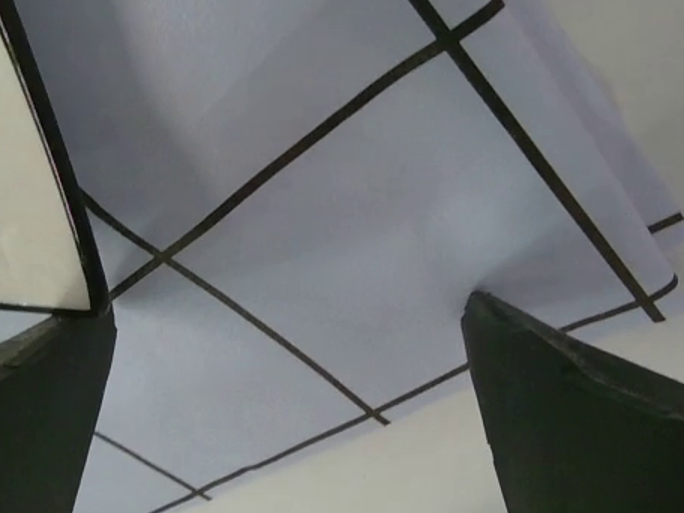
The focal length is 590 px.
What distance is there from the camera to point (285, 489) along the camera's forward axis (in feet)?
0.720

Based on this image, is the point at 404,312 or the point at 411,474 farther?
the point at 411,474

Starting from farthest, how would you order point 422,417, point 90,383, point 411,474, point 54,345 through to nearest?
point 411,474
point 422,417
point 90,383
point 54,345

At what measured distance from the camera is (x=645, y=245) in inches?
5.61

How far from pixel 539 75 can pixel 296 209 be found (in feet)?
0.188

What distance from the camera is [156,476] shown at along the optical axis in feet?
0.697

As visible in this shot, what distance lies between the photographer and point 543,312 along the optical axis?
15.7cm

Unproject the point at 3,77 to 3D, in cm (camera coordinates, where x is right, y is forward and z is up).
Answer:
(-6.6, 10.7, 3.5)

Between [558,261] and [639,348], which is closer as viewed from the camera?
[558,261]

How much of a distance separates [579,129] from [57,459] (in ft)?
0.401

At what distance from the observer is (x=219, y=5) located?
0.337ft

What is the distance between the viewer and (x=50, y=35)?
0.106m

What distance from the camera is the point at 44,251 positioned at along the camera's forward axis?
131mm

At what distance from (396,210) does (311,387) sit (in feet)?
0.229

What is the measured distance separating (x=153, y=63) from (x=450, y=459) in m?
0.161

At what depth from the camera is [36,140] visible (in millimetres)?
115

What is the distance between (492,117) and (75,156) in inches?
3.49

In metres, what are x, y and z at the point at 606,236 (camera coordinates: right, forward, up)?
(0.061, 0.141, 0.005)

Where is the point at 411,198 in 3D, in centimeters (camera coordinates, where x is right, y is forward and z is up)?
(1.5, 13.2, 1.3)

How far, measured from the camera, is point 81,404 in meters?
0.121

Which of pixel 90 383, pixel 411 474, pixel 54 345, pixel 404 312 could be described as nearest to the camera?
pixel 54 345

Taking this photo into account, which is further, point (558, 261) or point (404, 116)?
point (558, 261)

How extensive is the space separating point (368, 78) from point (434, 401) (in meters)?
0.107
